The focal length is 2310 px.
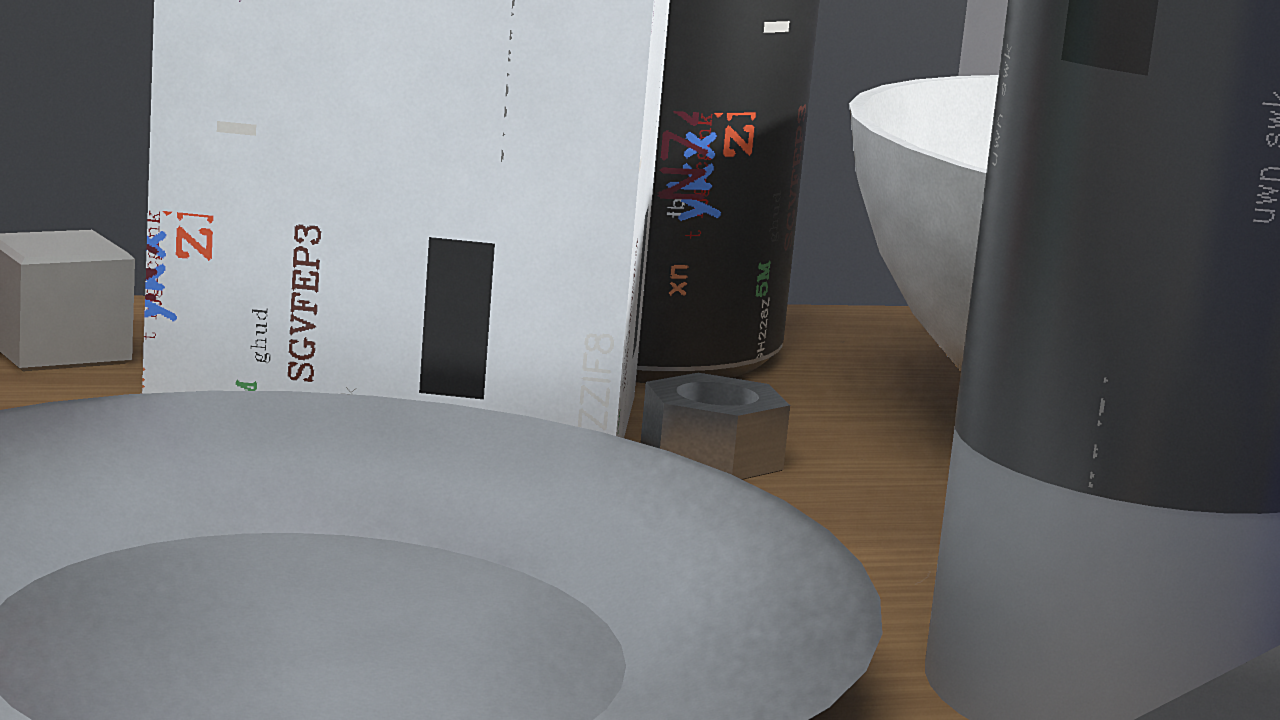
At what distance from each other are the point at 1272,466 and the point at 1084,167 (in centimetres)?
5.0

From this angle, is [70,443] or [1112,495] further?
[70,443]

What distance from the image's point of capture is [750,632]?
1.114ft

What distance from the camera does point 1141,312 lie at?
31.7 centimetres

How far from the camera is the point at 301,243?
427 millimetres

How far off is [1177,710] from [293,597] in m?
0.157

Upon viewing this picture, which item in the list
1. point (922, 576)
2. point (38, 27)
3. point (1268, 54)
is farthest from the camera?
point (38, 27)

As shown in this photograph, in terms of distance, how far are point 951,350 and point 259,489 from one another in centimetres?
14.5

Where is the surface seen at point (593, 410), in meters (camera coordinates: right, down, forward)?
(-0.009, 0.009, 0.432)

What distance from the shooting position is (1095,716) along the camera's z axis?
0.332 meters

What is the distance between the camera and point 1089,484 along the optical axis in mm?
325

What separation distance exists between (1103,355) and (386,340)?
0.514 feet

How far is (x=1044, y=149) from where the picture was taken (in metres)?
0.323

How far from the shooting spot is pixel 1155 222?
0.314 metres

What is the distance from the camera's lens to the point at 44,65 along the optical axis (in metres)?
0.791

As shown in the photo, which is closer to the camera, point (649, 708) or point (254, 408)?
point (649, 708)

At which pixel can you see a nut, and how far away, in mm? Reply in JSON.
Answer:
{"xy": [718, 422], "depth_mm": 445}

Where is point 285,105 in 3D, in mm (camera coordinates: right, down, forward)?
(-65, -46, 421)
